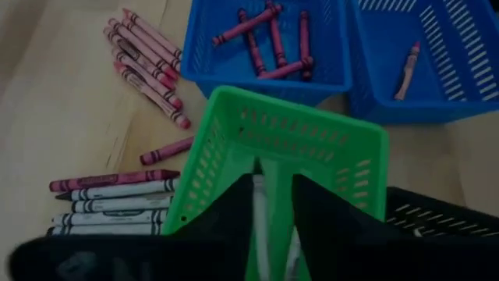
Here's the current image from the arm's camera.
Tell me the sideways offset of the green basket near (309, 141) relative to the end effector. (Unit: inches) Number only. Count right as positive. Answer: 1.2
How far is the maroon crayon near (154, 156) from my fingertips? (Unit: inches) Number only. Answer: 4.7
What is the blue basket near (453, 93)'s position relative to the fingertips, in the tool frame? (Unit: inches) Number only. Positive means right and up and forward. Answer: [6.6, 0.8, 4.9]
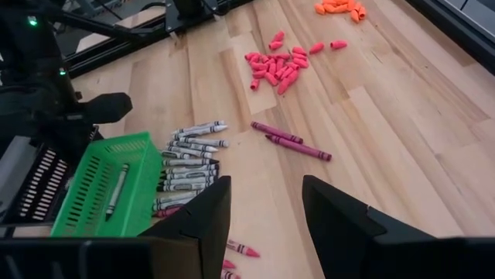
Tell me the sideways offset of the green basket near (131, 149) relative to the end effector. (Unit: inches) Number only. Positive means right. Answer: -7.1
How far is the maroon crayon near (258, 126) from my fingertips? (Unit: inches) Number only. Answer: 9.9
